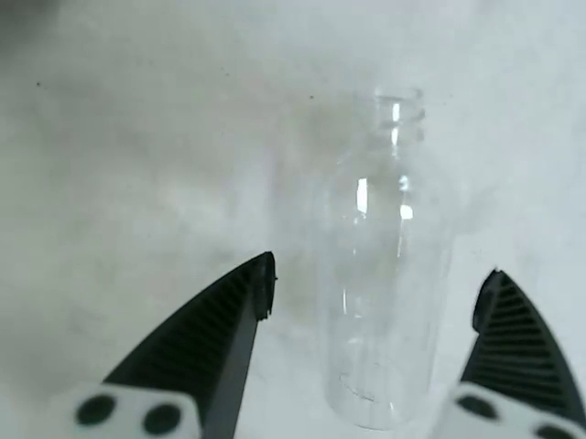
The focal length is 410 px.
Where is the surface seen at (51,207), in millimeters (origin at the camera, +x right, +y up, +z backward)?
(-92, 5, -153)

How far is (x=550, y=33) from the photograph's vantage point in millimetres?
118

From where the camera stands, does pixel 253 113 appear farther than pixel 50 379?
No

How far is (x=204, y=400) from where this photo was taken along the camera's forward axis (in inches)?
3.17

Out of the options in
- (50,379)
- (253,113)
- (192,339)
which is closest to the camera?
(192,339)

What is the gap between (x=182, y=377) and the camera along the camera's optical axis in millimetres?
85

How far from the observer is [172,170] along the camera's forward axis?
0.14 m

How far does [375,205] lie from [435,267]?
36 millimetres

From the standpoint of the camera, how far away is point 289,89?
12.9cm

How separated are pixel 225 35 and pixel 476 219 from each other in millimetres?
104

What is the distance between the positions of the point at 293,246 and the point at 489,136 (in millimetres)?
77

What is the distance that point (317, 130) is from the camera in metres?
0.14

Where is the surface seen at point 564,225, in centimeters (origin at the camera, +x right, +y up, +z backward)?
(9.4, -0.2, -14.7)

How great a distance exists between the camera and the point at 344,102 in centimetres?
13.0

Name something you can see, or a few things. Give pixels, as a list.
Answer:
- clear bottle (390, 266)

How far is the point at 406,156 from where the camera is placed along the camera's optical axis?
0.451ft

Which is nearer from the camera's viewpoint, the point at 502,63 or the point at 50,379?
the point at 502,63

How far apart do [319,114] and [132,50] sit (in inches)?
2.37
